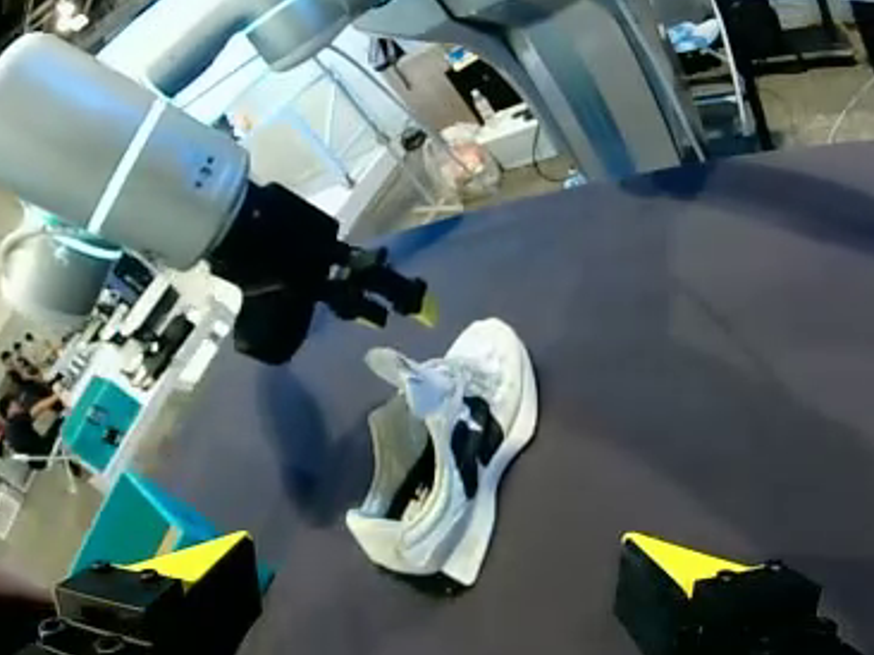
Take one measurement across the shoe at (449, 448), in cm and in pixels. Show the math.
True size ≈ 13.5 cm
Edge pixels: (373, 439), (515, 457)
Size in pixels = √((515 − 373)² + (457 − 439)²) = 143 px
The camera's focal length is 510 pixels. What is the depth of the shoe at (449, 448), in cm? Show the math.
Depth = focal length × true size / size in pixels = 510 × 13.5 / 143 = 48.1 cm
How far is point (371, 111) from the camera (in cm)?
355.1
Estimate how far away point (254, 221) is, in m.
0.312
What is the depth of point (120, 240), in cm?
26.4
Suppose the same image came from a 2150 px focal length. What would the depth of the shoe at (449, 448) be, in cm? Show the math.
Depth = focal length × true size / size in pixels = 2150 × 13.5 / 143 = 203.0 cm
